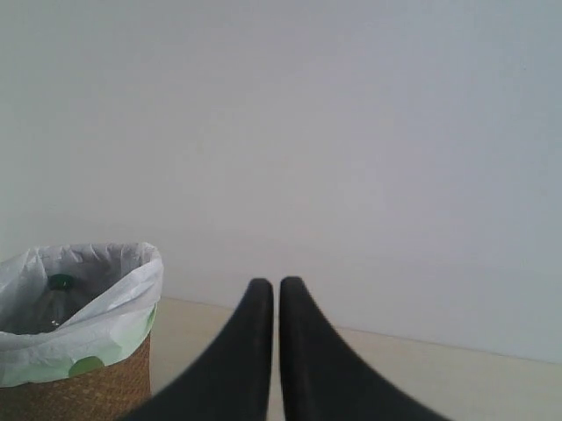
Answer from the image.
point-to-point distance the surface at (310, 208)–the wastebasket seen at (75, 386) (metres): 0.47
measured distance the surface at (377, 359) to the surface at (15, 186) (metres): 0.88
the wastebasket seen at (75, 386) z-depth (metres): 0.52
